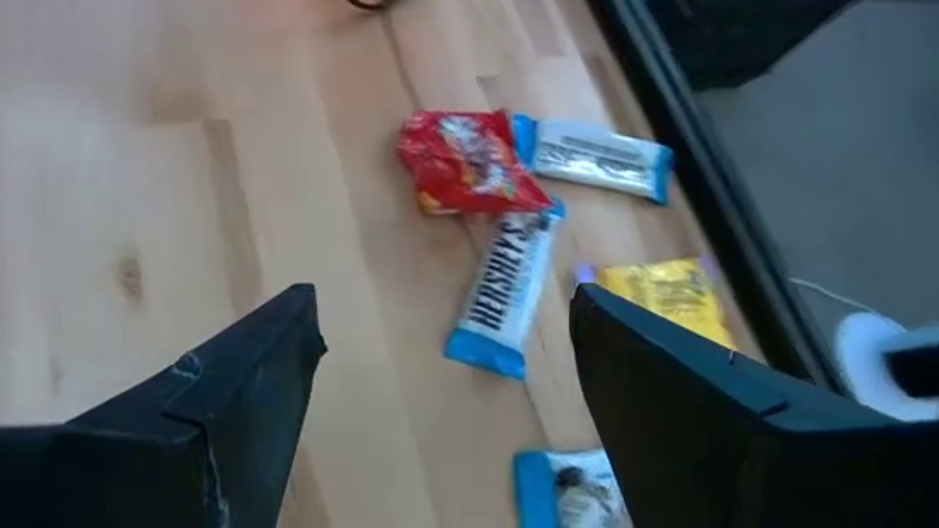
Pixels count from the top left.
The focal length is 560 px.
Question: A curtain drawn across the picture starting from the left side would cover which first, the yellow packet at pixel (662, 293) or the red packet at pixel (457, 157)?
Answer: The red packet.

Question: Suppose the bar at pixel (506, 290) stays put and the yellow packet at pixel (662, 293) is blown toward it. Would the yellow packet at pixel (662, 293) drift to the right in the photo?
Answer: No.

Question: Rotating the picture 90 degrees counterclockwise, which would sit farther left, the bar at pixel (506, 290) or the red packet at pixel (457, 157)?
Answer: The red packet.

